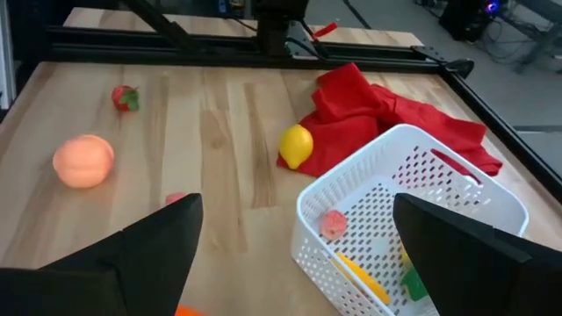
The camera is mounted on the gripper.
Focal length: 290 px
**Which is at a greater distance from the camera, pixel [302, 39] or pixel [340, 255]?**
pixel [302, 39]

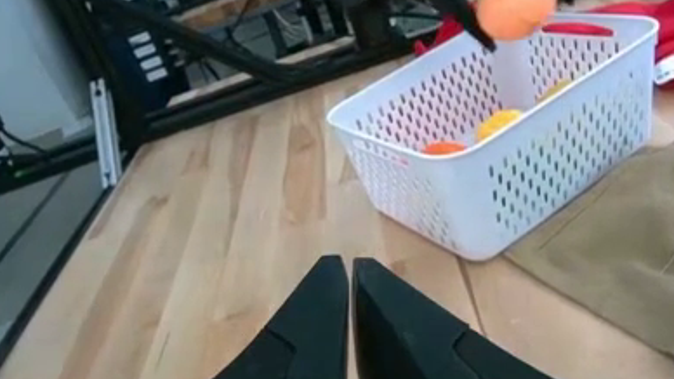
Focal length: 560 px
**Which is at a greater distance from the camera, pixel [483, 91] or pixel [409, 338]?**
pixel [483, 91]

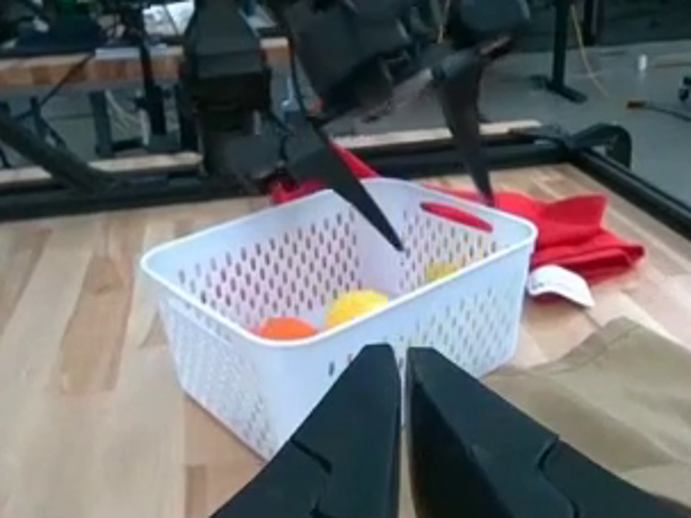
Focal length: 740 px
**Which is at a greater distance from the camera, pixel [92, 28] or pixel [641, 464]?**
pixel [92, 28]

